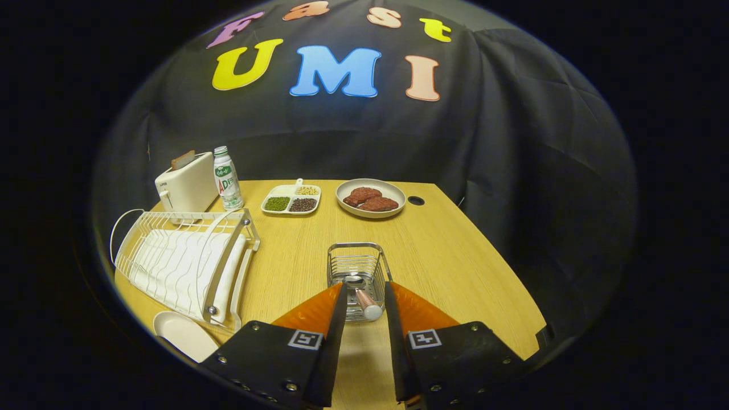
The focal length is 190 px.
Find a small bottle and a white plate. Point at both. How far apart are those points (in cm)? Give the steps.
Small bottle: at (226, 177), depth ≈ 34.2 cm
White plate: at (390, 191), depth ≈ 54.3 cm
Offset across the image ≈ 40.5 cm
Depth offset = 54.3 − 34.2 = 20.1 cm
Total distance = √(offset across the image² + depth offset²) = √(40.5² + 20.1²) = 45.2 cm
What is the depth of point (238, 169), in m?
0.62
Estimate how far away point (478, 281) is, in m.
0.29
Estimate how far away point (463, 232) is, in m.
0.42
